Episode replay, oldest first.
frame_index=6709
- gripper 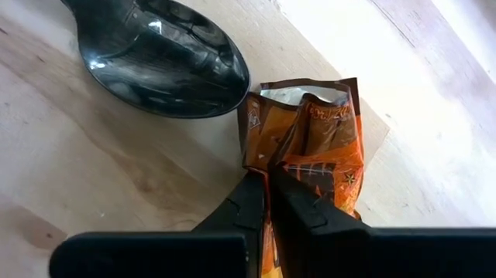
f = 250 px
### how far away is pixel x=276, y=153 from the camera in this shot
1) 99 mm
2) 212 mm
1

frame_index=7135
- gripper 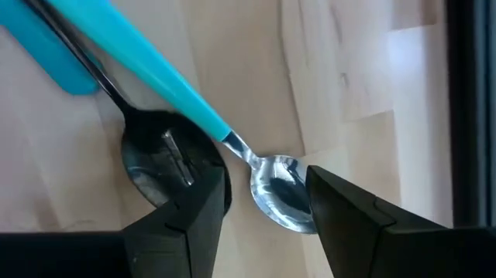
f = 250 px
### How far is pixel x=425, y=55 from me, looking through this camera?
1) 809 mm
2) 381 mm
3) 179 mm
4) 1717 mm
3

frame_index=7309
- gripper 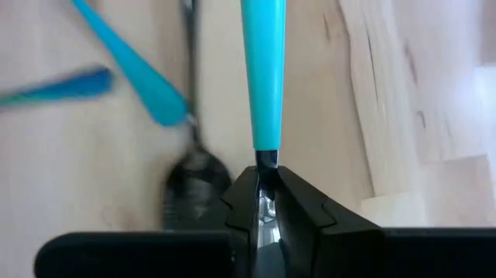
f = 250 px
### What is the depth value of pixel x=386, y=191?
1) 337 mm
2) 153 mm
2

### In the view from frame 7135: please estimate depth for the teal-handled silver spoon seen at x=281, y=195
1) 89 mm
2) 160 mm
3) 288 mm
2

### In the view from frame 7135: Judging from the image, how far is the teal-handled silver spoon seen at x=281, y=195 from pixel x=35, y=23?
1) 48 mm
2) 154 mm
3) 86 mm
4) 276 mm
2

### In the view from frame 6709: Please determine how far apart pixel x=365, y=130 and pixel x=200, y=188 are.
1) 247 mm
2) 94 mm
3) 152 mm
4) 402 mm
2

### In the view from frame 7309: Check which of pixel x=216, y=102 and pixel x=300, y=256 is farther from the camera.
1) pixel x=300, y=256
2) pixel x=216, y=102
2

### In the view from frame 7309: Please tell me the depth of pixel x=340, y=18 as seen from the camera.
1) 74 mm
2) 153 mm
2

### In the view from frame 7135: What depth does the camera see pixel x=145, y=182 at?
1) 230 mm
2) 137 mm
2

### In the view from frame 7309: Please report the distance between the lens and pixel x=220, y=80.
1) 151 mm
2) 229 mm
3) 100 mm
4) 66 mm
1

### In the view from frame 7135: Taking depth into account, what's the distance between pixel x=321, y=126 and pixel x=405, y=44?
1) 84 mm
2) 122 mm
1

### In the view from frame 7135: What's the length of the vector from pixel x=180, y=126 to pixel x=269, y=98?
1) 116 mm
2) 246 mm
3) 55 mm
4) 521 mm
3

